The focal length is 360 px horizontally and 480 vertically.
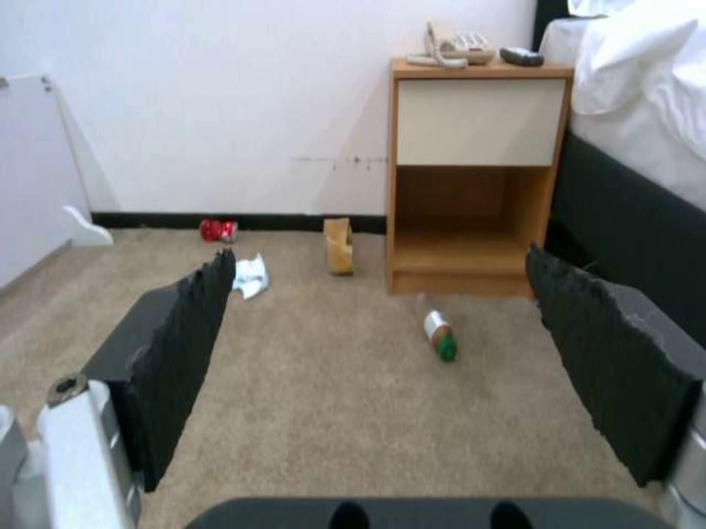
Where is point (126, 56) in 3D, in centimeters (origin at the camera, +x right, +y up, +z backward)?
(-70.7, 48.8, -109.2)

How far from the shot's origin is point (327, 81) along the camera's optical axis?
1078 mm

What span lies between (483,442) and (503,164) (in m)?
0.47

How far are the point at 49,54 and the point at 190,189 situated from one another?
49.9 centimetres

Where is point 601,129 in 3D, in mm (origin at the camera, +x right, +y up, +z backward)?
(476, 200, -685)

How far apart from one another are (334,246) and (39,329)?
76.4cm

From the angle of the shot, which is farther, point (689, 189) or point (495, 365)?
point (495, 365)

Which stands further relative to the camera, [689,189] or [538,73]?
[538,73]

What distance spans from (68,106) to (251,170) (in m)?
0.61

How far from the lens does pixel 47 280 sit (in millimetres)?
1042

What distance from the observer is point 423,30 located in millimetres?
1008

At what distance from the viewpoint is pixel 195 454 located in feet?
2.05

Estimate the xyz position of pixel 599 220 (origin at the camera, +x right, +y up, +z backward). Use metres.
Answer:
(0.489, 0.069, -0.710)

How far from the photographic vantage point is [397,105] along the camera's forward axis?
2.600ft

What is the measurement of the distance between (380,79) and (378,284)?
46.2 cm

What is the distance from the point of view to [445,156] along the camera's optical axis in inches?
32.61

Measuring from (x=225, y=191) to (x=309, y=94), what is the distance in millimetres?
395

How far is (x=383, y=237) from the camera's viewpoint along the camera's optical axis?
48.20 inches

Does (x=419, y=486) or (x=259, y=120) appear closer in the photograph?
(x=419, y=486)

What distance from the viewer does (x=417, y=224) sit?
1136 millimetres

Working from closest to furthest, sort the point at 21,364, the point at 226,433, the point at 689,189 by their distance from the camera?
the point at 689,189, the point at 226,433, the point at 21,364

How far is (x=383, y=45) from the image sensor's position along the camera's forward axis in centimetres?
103.1

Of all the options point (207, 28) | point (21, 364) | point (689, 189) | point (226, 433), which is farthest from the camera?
point (207, 28)
